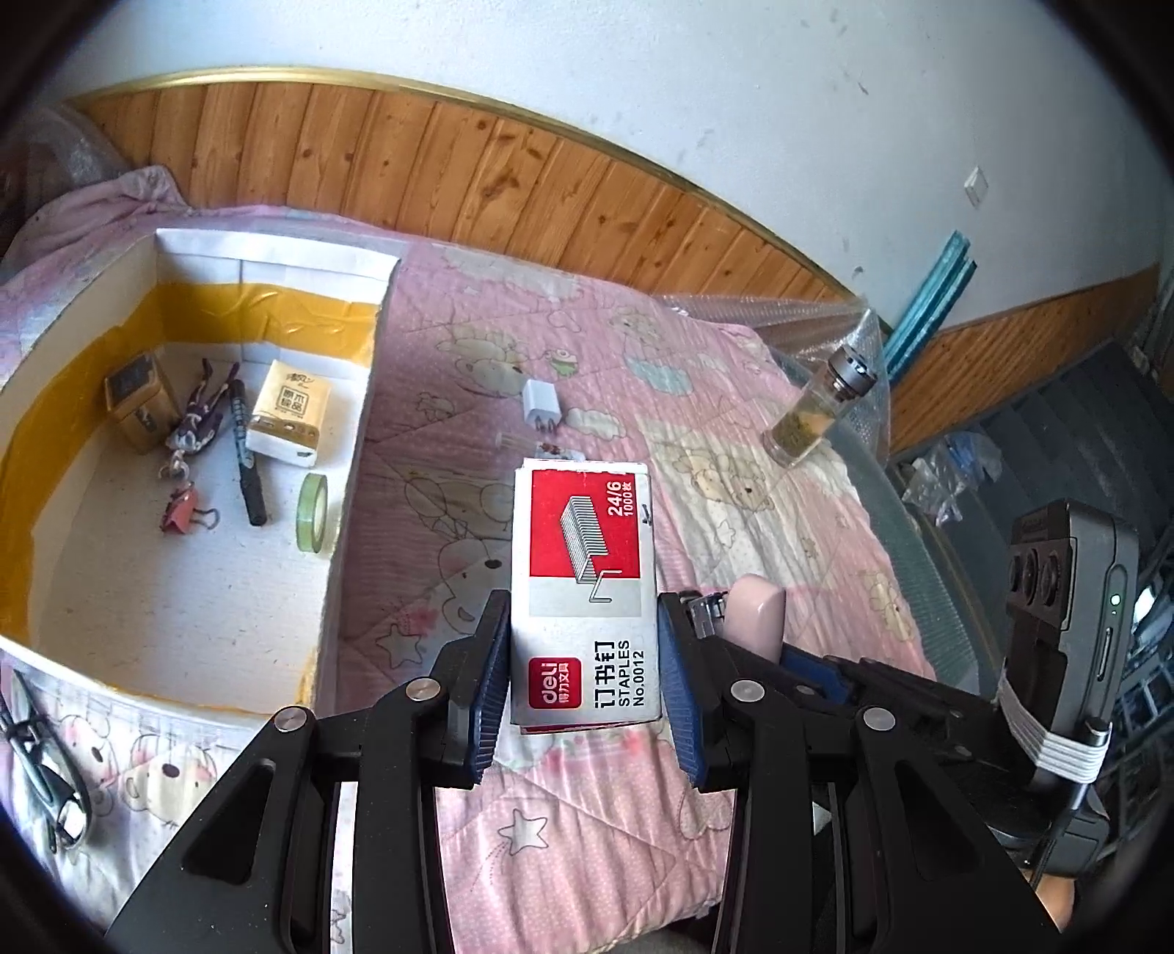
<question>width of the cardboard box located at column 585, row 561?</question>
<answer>0.037 meters</answer>
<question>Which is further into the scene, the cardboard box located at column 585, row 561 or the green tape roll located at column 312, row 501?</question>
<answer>the green tape roll</answer>
